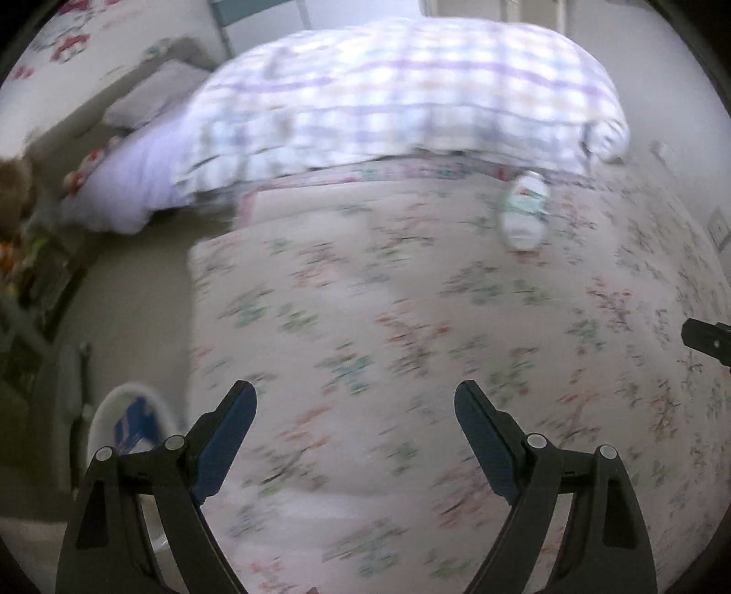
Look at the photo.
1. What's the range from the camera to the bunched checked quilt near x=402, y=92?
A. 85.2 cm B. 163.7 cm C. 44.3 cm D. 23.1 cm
D
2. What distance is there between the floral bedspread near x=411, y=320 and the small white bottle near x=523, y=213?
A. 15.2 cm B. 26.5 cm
A
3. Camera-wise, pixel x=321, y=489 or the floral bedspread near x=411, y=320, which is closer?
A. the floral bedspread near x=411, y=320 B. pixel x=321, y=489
B
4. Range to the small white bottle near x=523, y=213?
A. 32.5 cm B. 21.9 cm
B
